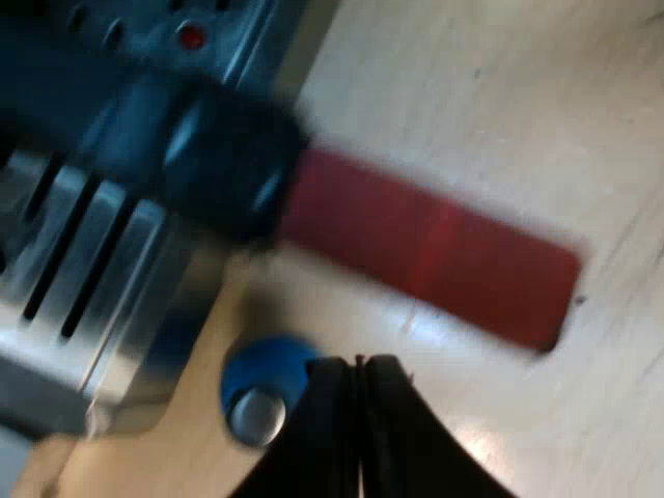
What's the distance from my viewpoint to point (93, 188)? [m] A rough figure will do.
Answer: roughly 0.23 m
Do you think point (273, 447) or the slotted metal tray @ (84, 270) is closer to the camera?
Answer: point (273, 447)
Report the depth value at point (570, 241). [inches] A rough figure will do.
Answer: roughly 11 in
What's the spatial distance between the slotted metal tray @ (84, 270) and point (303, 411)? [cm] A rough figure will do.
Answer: roughly 17 cm
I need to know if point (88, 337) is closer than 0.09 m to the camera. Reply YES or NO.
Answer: NO
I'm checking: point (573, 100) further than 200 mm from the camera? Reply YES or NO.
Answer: YES
